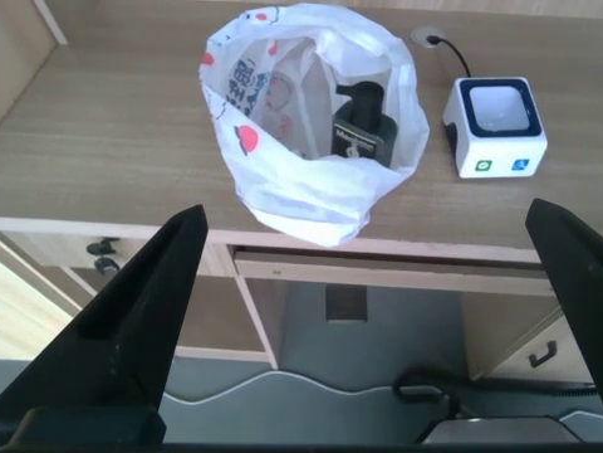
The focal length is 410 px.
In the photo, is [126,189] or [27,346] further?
[27,346]

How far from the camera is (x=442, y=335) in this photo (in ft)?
3.585

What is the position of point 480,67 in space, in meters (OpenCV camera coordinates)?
(0.272, -0.241, 0.613)

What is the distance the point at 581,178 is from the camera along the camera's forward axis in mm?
493

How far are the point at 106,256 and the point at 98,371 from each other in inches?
19.61

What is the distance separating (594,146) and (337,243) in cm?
38.0

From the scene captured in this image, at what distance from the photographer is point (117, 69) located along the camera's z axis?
0.626m

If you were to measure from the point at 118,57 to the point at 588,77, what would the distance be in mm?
712

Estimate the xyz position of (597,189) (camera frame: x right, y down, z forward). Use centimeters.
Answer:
(36.3, -4.5, 48.3)

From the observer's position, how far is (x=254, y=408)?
1015 mm

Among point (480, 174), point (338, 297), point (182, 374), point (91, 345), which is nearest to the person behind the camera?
point (91, 345)

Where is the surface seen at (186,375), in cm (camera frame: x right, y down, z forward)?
(-29.0, 38.0, 105.8)

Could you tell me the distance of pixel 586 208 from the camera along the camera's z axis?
0.468 m

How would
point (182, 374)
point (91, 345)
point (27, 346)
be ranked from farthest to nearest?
point (182, 374) > point (27, 346) > point (91, 345)

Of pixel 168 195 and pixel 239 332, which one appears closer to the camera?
pixel 168 195

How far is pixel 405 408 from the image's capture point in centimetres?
99.8

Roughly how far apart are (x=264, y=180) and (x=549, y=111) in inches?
16.89

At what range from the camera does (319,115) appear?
1.807 feet

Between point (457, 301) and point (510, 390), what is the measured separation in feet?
0.857

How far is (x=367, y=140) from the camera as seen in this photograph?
0.406 metres

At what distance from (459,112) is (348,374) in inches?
30.24

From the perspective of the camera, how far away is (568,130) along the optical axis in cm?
53.8

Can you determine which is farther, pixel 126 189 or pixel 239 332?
pixel 239 332
